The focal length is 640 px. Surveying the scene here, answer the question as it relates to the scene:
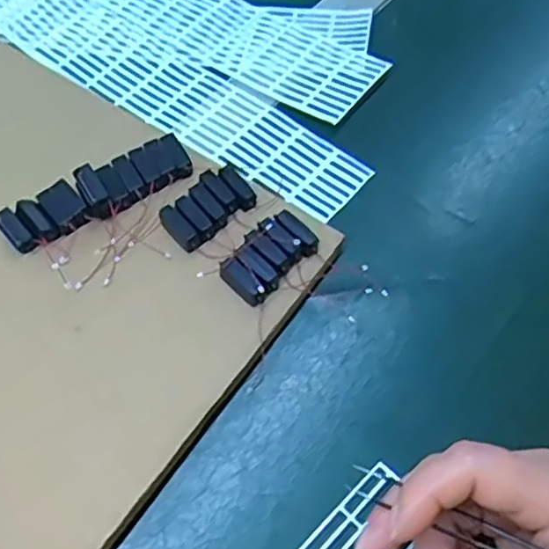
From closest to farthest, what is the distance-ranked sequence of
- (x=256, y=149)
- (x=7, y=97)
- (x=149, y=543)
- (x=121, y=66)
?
(x=149, y=543), (x=256, y=149), (x=121, y=66), (x=7, y=97)

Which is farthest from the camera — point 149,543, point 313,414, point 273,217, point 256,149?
point 256,149

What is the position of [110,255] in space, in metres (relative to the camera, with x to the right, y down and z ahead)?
(-0.090, -0.010, 0.352)

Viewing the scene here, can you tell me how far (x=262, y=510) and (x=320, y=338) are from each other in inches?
3.69

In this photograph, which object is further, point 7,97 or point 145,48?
point 7,97

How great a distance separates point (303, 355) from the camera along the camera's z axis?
13.26 inches

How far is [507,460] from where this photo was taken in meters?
0.229

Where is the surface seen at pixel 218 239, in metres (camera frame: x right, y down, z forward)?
(-0.031, -0.019, 0.356)

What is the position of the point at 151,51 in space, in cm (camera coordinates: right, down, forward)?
(-8.8, -15.9, 46.3)

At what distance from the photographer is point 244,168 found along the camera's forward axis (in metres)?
0.400

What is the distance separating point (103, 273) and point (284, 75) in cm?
19.2

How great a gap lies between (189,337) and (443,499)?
0.564ft

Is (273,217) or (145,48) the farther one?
(145,48)

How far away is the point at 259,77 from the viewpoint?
444 mm

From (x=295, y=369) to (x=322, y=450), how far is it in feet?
0.147

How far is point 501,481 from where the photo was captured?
0.224m

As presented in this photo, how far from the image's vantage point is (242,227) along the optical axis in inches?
14.11

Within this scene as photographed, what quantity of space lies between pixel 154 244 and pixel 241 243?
50 mm

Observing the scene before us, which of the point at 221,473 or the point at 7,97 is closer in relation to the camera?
the point at 221,473

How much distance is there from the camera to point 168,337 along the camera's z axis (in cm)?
35.4

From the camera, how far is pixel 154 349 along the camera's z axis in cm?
35.4

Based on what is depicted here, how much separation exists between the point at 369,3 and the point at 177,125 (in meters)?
0.178

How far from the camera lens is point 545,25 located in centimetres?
50.0
